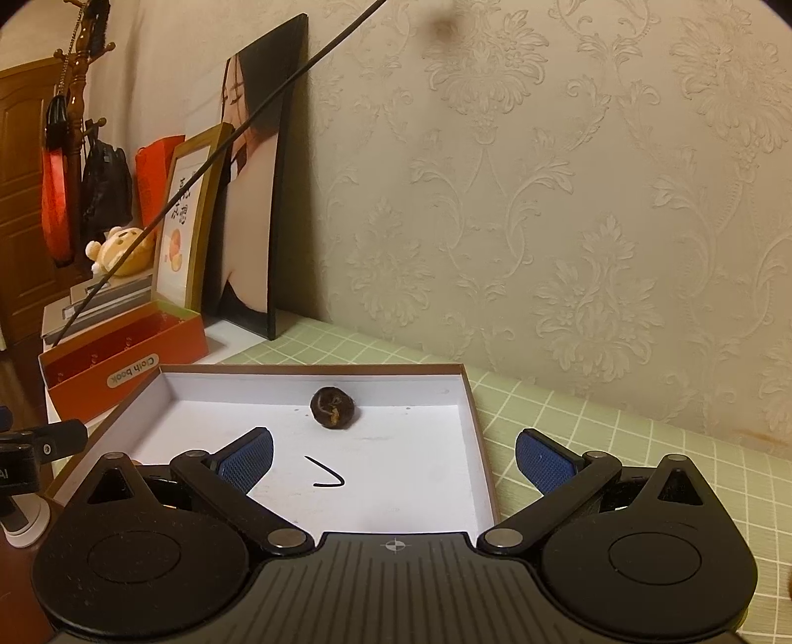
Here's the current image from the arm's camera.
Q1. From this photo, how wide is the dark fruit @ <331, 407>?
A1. 4.1 cm.

